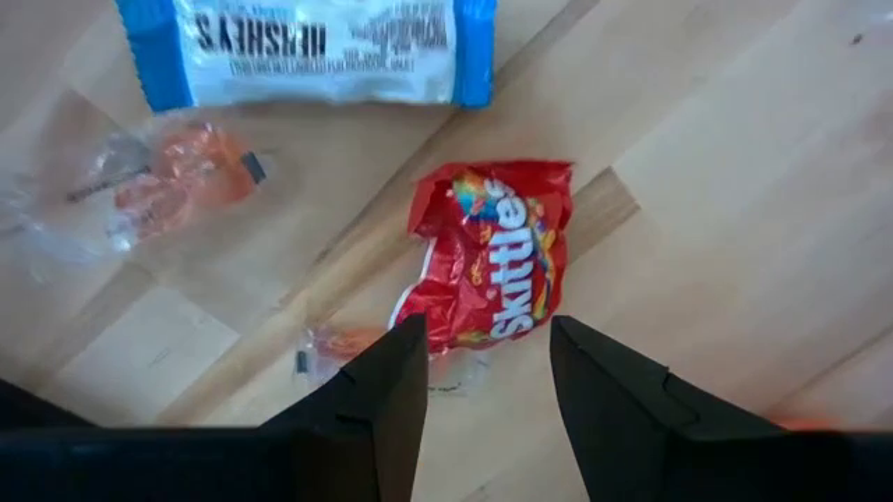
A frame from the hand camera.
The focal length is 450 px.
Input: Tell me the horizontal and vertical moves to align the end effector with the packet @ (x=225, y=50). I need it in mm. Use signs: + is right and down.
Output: (-65, -65)
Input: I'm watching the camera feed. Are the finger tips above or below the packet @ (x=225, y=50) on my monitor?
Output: below
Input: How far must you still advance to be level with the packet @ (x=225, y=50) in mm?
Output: 24
